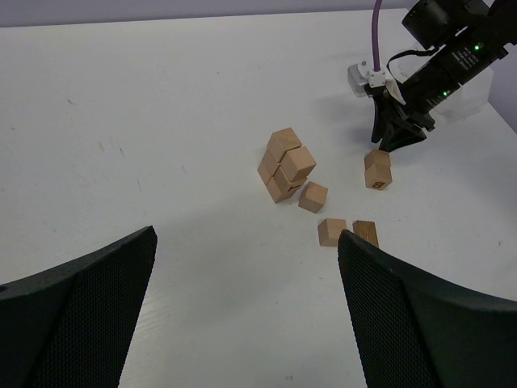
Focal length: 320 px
Question: Toward which side of the photo does the wood block seen at column 313, row 198 have to be moved to sit in line with the gripper?
Options: right | left
Answer: left

Question: Seen in this image, does the gripper lie right or left of the cube seen at column 299, row 162?
Options: left | right
Answer: left

